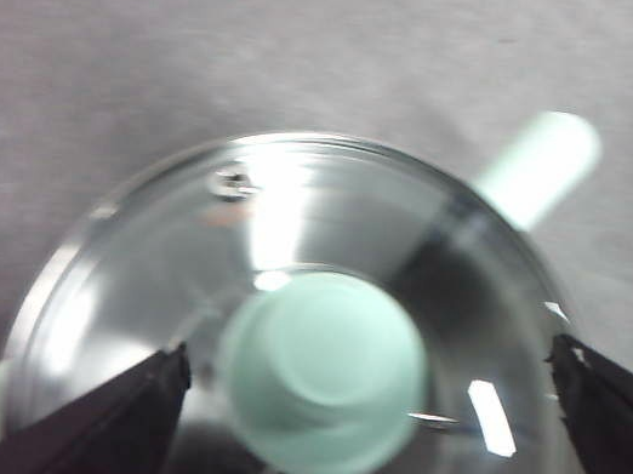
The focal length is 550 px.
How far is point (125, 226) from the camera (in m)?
0.157
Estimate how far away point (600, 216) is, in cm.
36.3
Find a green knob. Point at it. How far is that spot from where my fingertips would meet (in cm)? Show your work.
Where the fingertips would meet: pixel (376, 354), depth ≈ 12.3 cm
Green knob: pixel (323, 371), depth ≈ 11.4 cm
Forward = object depth − fingertip depth = 11.4 − 12.3 = -0.9 cm
Right of the fingertips ≈ -1.1 cm
Down from the fingertips ≈ 0.1 cm
Distance = √(forward² + right² + down²) = √((-0.9)² + (-1.1)² + 0.1²) = 1.4 cm
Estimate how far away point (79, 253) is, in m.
0.151
